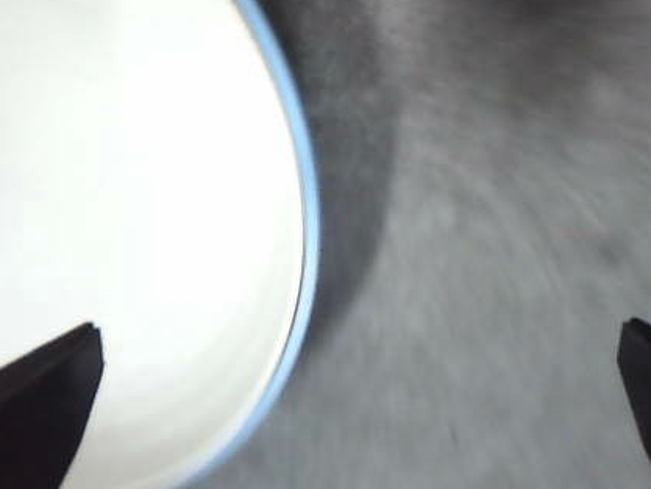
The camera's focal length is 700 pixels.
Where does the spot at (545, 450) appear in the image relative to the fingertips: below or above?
below
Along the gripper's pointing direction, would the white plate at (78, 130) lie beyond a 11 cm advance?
nope
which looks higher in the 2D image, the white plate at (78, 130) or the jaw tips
the white plate at (78, 130)
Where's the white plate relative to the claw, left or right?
left
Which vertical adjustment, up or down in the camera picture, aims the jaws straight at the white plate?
up
